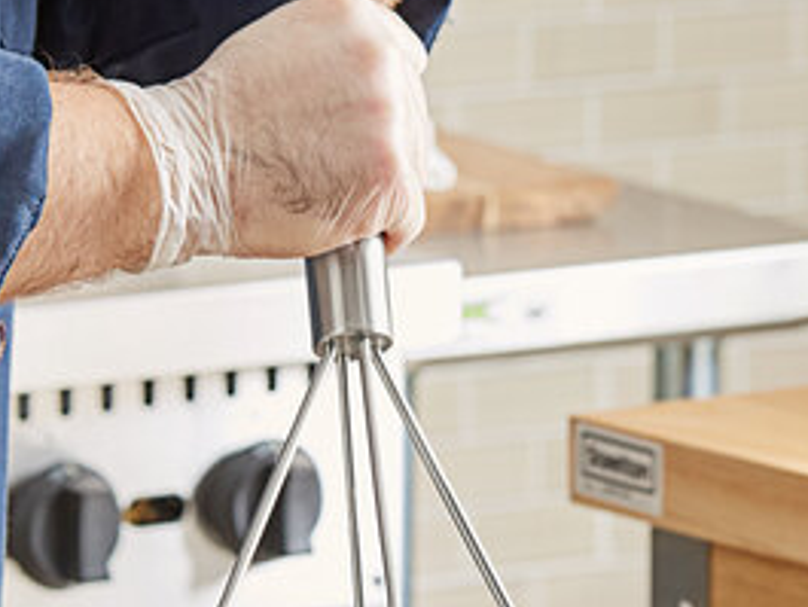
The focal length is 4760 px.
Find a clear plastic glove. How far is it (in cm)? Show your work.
Location: (291, 135)
Edges: (163, 199), (425, 65)
Size in pixels = sqrt((425 - 163)^2 + (199 - 65)^2) = 294 px
Physical size: about 10.4 cm
Distance = focal length * physical size / size in pixels = 4760 * 10.4 / 294 = 168.4 cm
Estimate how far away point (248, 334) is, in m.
2.513
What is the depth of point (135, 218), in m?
1.689
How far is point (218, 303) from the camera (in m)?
2.495
